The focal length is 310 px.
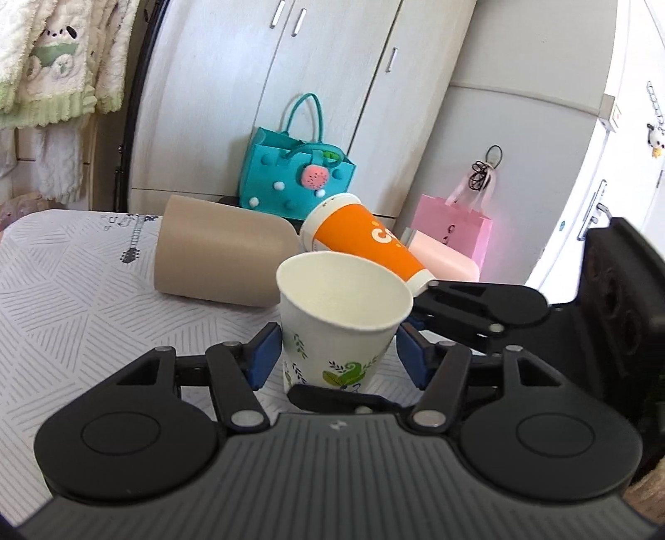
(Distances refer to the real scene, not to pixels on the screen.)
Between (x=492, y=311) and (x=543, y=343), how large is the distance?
0.037 m

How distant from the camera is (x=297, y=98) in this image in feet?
2.835

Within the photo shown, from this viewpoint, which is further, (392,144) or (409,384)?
(392,144)

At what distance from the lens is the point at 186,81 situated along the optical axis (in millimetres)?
688

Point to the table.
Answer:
(62, 299)

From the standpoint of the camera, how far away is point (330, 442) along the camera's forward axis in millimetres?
50

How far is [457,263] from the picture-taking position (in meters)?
0.367

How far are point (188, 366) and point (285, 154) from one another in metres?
0.721

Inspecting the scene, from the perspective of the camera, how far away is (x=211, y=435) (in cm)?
5.0

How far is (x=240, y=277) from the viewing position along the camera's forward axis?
0.703 ft

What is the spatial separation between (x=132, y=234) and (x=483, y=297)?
0.314m

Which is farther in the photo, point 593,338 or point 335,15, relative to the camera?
point 335,15

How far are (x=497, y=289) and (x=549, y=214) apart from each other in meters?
0.755

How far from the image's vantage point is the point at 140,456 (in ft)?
0.129

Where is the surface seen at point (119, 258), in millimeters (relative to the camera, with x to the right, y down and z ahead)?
(-194, 3, 227)

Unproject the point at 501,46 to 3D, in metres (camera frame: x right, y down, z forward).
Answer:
(0.624, -0.796, 0.853)

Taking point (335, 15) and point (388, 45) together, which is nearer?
point (335, 15)

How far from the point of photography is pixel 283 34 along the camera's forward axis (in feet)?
2.397
